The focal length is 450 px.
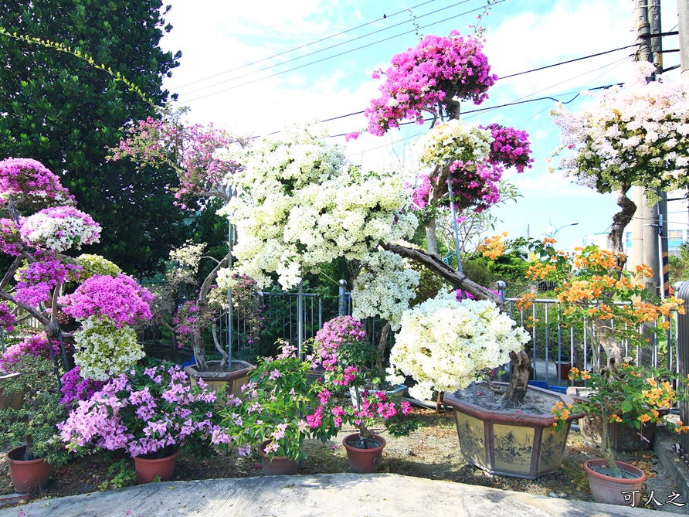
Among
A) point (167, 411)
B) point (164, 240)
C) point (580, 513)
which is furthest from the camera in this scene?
point (164, 240)

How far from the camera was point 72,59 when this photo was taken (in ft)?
25.1

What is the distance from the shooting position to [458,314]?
318cm

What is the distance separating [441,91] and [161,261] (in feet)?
20.6

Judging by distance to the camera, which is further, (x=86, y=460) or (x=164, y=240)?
(x=164, y=240)

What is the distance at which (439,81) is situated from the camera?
439 centimetres

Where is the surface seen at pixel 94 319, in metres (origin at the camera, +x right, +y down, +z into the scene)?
(-2.20, 0.54, 3.88)

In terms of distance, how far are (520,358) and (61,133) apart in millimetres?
7694

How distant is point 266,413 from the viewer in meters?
3.58

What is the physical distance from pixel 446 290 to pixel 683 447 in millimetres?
2337

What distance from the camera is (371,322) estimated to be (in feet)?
21.3

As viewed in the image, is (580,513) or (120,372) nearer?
(580,513)

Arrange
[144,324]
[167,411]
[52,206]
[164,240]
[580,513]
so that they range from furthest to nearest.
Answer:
[164,240], [144,324], [52,206], [167,411], [580,513]

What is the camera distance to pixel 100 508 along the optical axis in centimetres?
311

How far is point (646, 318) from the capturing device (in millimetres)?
3318

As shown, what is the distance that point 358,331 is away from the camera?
442 centimetres

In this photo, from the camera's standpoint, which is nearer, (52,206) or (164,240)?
(52,206)

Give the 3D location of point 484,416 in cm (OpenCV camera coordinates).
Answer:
(109, 123, 356)

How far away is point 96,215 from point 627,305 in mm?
7420

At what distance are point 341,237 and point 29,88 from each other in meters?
6.80

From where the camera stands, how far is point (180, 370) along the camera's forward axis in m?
4.01

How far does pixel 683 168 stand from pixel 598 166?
62 cm

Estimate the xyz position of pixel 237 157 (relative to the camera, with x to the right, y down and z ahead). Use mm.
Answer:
(-932, -880, 3893)
